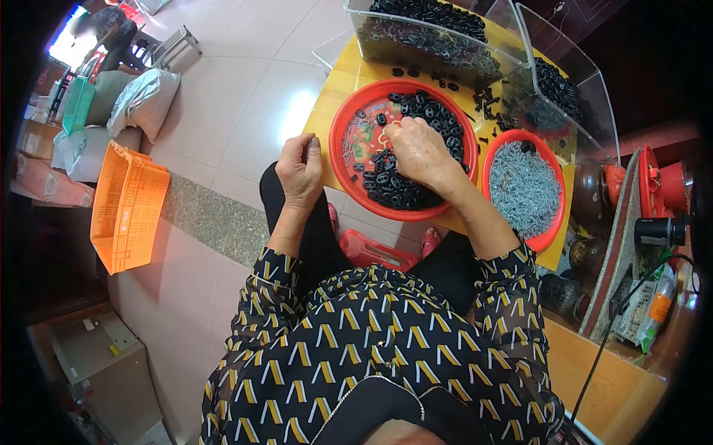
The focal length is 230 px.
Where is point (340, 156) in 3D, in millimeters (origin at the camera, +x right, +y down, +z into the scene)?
(-32, -102, 352)

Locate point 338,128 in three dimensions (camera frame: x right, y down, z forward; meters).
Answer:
(-0.034, -0.147, 0.342)

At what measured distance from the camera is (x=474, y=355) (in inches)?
6.64

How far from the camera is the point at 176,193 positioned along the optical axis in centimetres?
92.5

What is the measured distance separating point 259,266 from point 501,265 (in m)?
0.34

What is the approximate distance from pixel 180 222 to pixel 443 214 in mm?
1190

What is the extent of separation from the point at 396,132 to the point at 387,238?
2.115ft

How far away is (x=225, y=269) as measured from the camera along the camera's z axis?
0.89 m

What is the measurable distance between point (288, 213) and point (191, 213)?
0.93 meters

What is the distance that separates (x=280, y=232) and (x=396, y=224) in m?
0.64

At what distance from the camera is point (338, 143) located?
1.137ft

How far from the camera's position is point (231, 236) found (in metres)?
0.88

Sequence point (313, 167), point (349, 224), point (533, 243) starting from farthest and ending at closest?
point (349, 224), point (533, 243), point (313, 167)

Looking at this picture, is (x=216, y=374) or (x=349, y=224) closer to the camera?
(x=216, y=374)

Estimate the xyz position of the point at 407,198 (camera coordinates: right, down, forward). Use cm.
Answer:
(7.3, -3.4, 34.5)

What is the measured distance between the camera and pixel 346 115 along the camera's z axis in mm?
345

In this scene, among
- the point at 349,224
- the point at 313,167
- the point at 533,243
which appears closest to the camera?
the point at 313,167

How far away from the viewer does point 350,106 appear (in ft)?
1.13

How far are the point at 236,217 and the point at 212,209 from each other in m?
0.16

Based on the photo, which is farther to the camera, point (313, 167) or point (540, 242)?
point (540, 242)

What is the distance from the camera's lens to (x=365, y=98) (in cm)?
35.2

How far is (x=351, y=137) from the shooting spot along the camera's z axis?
0.36m
